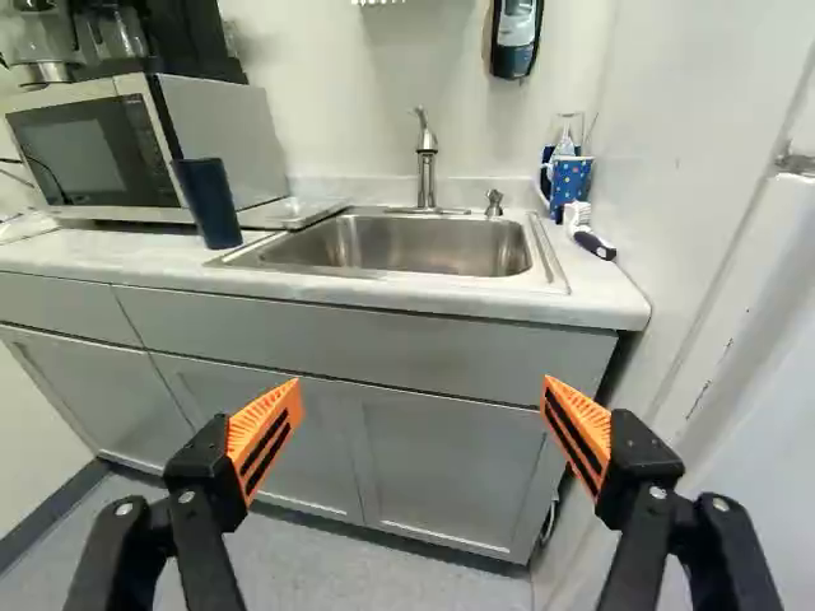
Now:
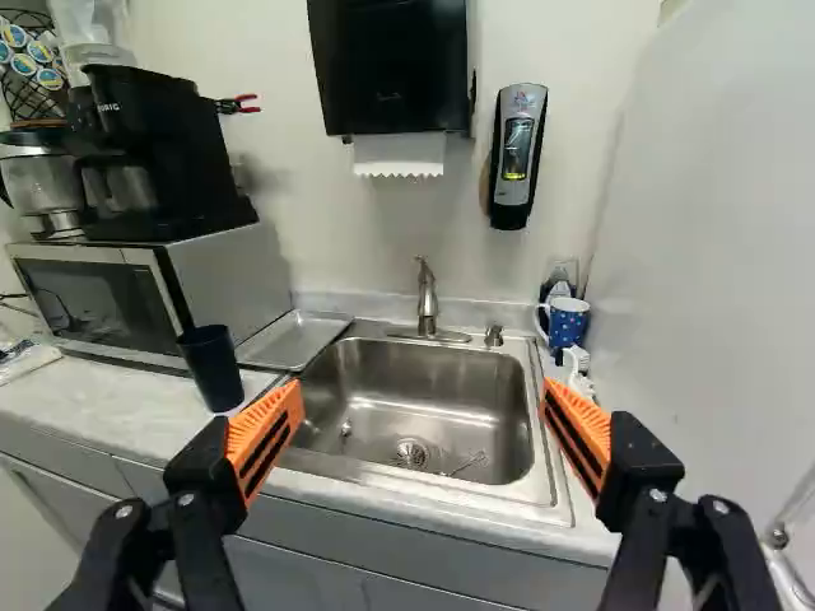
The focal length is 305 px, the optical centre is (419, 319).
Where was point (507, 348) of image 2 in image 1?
[507, 216]
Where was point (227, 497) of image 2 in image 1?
on the gripper
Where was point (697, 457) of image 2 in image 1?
[697, 173]
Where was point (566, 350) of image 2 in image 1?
[567, 206]
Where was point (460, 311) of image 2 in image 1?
[460, 190]
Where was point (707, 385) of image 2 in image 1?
[708, 98]
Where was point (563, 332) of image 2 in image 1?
[565, 187]
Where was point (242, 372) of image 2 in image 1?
[240, 228]
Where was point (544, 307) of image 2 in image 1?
[546, 167]
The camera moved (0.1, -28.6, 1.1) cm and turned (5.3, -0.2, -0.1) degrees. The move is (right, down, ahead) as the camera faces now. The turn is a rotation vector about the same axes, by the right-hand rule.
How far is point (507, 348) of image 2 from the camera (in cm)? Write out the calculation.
Same point in image 1: (507, 216)
Lens distortion: small
With the camera's turn undone = (507, 216) rotated by (-5.3, 0.2, 0.1) degrees = (506, 247)
Disparity in y = 247 - 348 = -101 px
Pixels from centre = 247 - 319 = -72 px
Depth = (focal length * move down - pixels from centre * move ahead) / disparity = (305 * (-28.6) - (-72) * 1.1) / (-101) = (-8723 - (-79.2)) / (-101) = -8643.8 / (-101) = 85.6 cm
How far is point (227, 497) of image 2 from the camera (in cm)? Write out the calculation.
Same point in image 1: it moves with the camera, so can't triangulate
Estimated depth: about 11.5 cm
